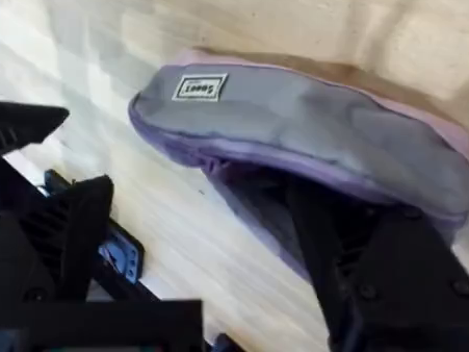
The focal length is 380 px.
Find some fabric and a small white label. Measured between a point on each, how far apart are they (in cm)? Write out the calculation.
Fabric: at (237, 116), depth ≈ 21.5 cm
Small white label: at (200, 86), depth ≈ 25.4 cm
Gap across the image ≈ 3.2 cm
Depth gap = 25.4 - 21.5 = 3.9 cm
Distance = √(gap across the image² + depth gap²) = √(3.2² + 3.9²) = 5.0 cm
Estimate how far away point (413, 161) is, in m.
0.181
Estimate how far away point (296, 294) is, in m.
0.337
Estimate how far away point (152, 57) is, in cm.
34.6
